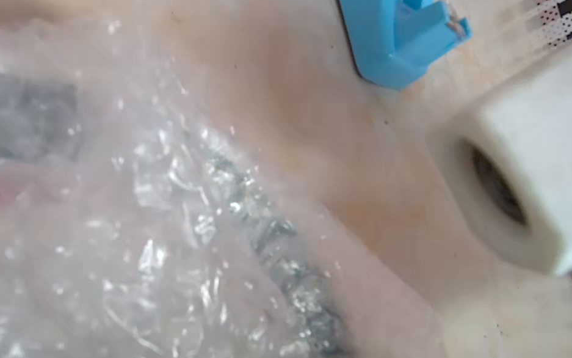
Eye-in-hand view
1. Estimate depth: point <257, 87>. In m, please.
0.161 metres
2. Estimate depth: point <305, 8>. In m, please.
0.204 metres
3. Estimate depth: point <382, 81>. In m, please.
0.234 metres
